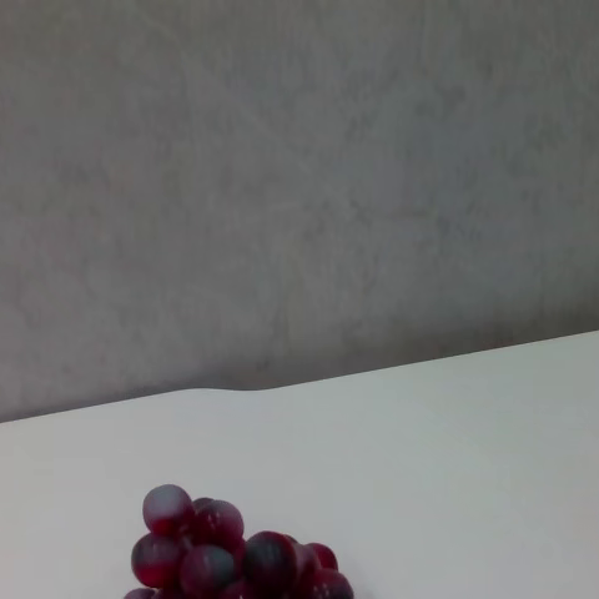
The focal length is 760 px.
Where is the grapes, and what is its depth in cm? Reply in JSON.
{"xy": [228, 562], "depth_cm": 23.4}
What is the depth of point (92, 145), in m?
0.464
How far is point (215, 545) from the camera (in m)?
0.247
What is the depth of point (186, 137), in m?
0.471
